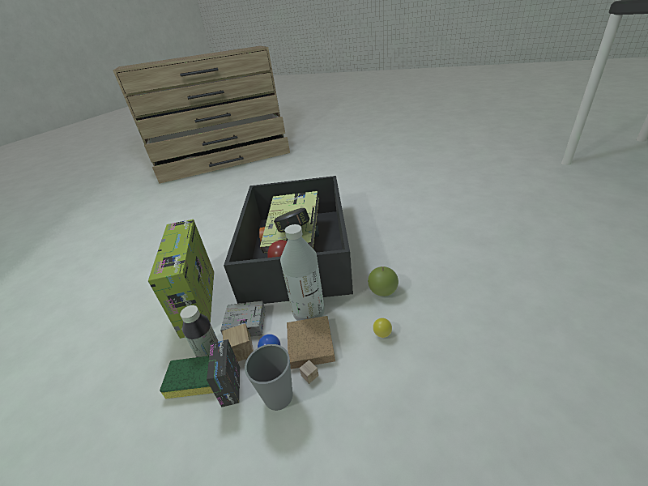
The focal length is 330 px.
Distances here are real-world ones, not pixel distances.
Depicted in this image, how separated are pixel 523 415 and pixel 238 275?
21.64 inches

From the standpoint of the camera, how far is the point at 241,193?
1218 millimetres

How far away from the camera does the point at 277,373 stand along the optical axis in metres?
0.554

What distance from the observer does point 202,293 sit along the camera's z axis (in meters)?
0.695

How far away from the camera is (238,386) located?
22.25 inches

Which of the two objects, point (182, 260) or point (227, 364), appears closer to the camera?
point (227, 364)

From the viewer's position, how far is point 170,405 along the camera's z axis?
559 millimetres

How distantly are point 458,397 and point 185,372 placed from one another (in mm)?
462

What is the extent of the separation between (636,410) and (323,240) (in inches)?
26.71

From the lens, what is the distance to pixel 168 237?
698mm

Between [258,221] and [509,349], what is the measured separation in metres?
0.726

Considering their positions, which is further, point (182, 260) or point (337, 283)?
point (337, 283)

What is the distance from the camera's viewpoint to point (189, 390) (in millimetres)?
557

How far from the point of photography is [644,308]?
2.030 feet

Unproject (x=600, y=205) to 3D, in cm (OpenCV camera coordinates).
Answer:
(77.3, -10.5, 91.2)

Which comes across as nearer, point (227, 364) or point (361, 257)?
point (227, 364)

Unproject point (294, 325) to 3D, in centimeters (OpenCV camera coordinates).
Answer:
(-5.9, 16.3, 64.8)

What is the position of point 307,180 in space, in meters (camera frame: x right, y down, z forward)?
(-0.049, -0.186, 0.966)

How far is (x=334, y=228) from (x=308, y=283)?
0.360 metres

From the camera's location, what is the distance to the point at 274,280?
697mm

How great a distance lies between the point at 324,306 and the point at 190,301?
27.1 centimetres

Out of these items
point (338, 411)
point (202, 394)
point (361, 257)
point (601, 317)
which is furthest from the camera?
point (361, 257)

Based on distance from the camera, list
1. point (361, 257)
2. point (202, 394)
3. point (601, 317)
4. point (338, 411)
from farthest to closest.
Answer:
1. point (361, 257)
2. point (601, 317)
3. point (202, 394)
4. point (338, 411)
